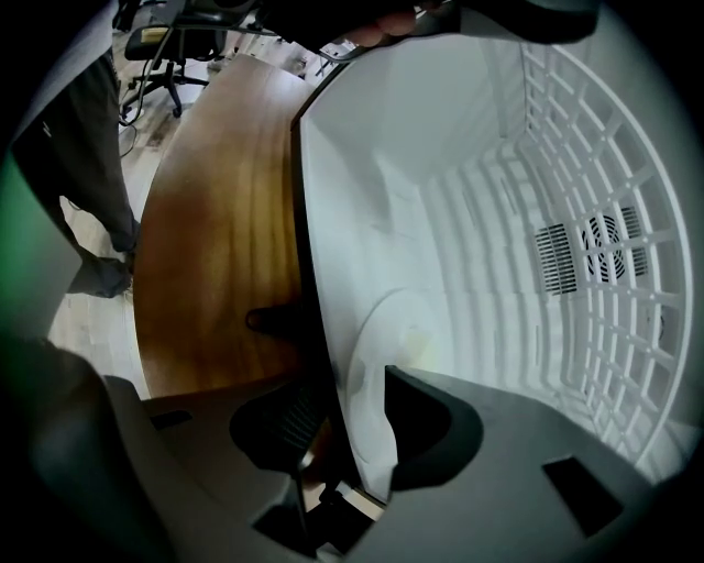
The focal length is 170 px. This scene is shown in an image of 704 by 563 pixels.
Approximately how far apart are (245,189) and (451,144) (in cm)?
27.5

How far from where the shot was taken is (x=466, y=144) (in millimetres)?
174

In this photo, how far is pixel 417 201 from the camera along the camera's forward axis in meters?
0.258

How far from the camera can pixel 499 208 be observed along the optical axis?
18.2cm

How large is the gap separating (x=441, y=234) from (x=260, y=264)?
0.262 meters

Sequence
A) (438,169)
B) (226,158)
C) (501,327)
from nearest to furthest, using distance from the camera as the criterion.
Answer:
1. (226,158)
2. (501,327)
3. (438,169)

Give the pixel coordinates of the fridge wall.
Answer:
(341,254)

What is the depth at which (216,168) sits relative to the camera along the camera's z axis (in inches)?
4.29

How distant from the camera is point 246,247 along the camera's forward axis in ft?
0.402

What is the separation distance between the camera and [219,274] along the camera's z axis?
0.348 feet

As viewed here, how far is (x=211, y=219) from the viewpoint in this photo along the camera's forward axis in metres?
0.106

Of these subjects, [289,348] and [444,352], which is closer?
[289,348]

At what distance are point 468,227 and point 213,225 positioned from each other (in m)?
0.311

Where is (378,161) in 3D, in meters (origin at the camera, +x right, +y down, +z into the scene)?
(0.036, -0.172, 0.205)

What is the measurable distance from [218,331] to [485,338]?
319 mm

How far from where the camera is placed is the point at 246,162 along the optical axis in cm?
12.9

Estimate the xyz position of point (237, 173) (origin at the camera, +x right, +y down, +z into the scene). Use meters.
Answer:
(-0.110, -0.103, 0.122)

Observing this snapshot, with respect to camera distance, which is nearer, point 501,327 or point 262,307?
point 262,307
